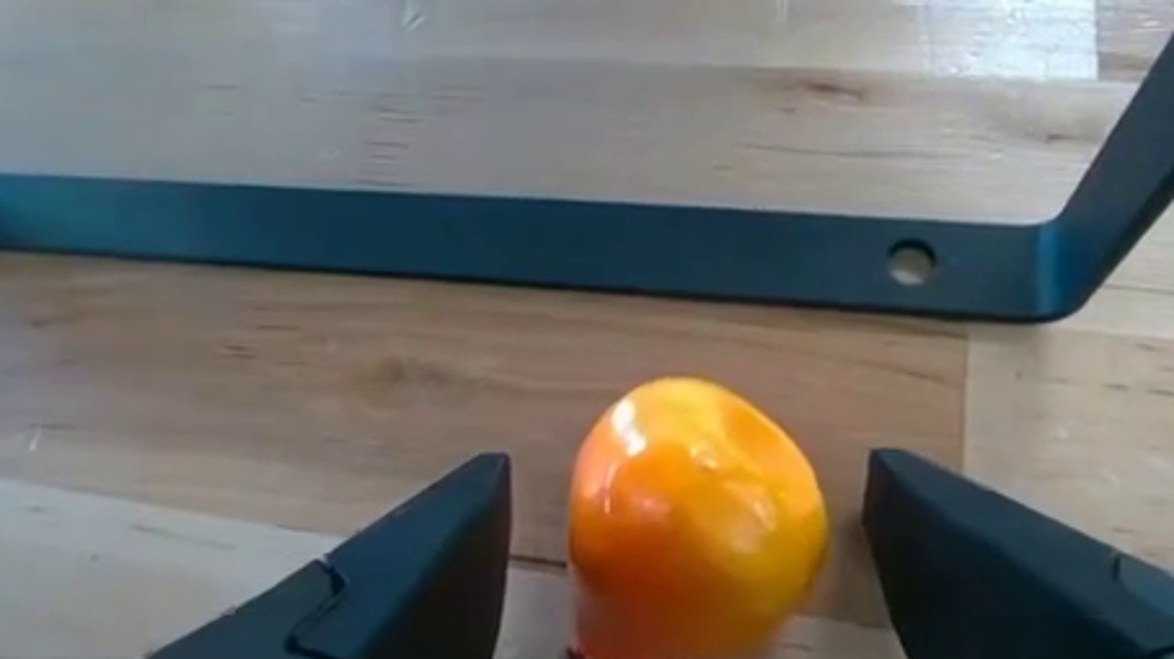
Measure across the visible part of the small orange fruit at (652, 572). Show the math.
True size ≈ 2.8 cm
Endpoints: (568, 555), (806, 604)
Apparent size = √((806 - 568)² + (604 - 555)²) = 243 px
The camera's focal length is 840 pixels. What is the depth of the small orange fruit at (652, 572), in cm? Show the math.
Depth = focal length × true size / apparent size = 840 × 2.8 / 243 = 9.7 cm
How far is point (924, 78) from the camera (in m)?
0.137
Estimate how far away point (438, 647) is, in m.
0.075
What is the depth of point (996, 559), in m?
0.076
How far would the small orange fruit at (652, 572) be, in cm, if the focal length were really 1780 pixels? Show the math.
Depth = focal length × true size / apparent size = 1780 × 2.8 / 243 = 20.5 cm
